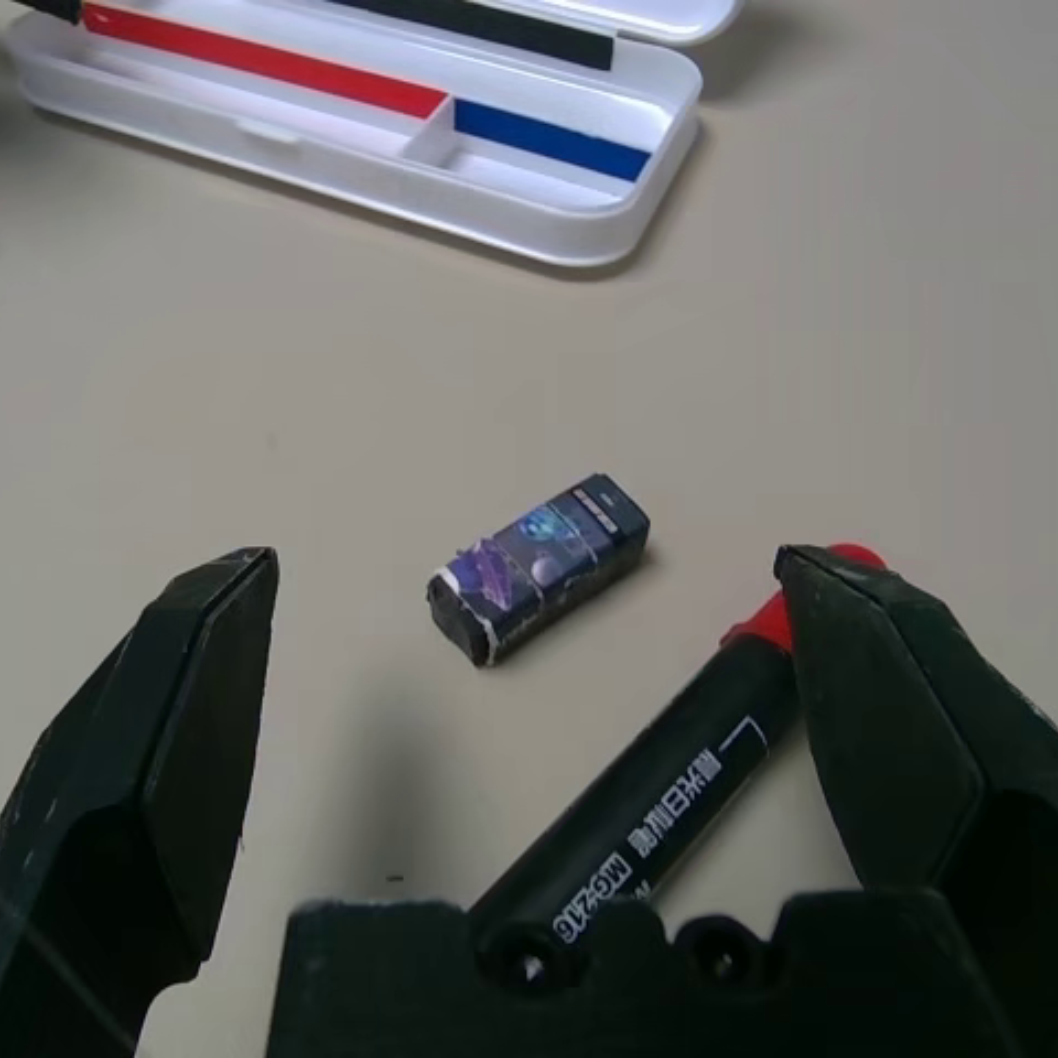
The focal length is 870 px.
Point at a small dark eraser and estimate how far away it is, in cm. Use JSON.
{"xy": [545, 563], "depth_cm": 16.2}
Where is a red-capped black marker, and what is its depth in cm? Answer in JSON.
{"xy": [622, 836], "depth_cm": 13.6}
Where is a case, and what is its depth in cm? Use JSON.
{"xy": [530, 133], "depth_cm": 26.3}
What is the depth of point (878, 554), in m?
0.181
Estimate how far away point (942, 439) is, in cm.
19.7
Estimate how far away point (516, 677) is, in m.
0.166
